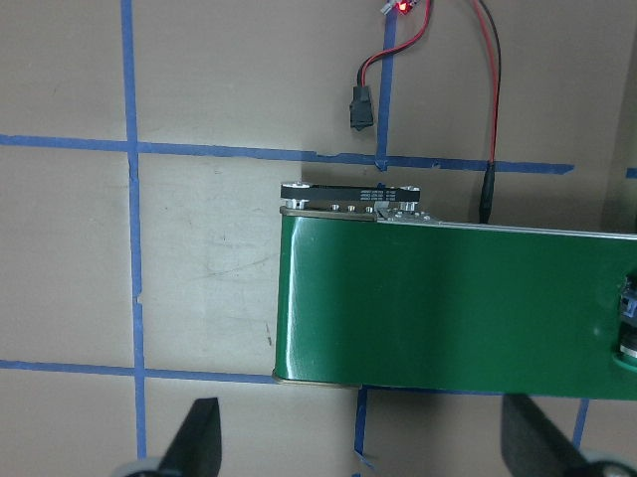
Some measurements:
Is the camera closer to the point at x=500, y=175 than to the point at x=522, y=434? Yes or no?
no

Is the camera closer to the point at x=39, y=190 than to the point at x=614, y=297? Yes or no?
no

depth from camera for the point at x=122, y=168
447 mm

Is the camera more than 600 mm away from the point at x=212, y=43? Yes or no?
no

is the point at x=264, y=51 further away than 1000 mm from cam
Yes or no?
no

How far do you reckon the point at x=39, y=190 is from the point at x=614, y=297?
539 mm

